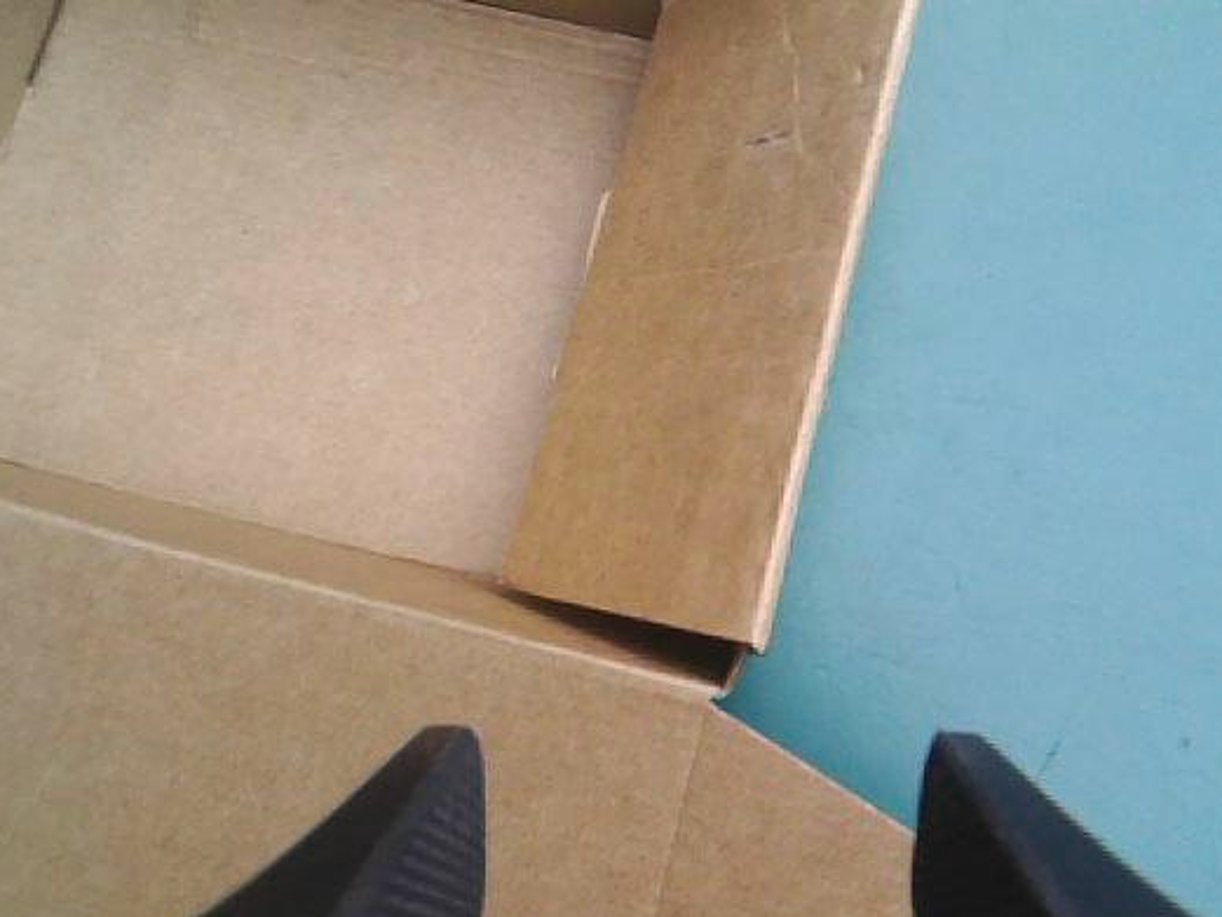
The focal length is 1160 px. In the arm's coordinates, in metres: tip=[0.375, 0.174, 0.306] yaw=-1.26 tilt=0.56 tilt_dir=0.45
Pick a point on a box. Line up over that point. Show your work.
Box: at (390, 334)
Going straight down, the gripper lands at: (736, 774)
Offset right in the image ≈ -0.109 m
Offset up in the image ≈ 0.122 m
Image right, in the arm's axes = (cos(yaw), sin(yaw)) = (cos(-1.26), sin(-1.26)) = (0.306, -0.952)
Image up, in the arm's axes = (-sin(yaw), cos(yaw)) = (0.952, 0.306)
Move = offset right × image right + offset up × image up = -0.109 × (0.306, -0.952) + 0.122 × (0.952, 0.306) = (0.083, 0.141) m
Goal = tip + move = (0.375, 0.174) + (0.083, 0.141) = (0.458, 0.315) m
Length of the move = √(0.083² + 0.141²) = 0.164 m
Lined up before the move (within 0.02 m)? 0.164 ≥ 0.02, so no
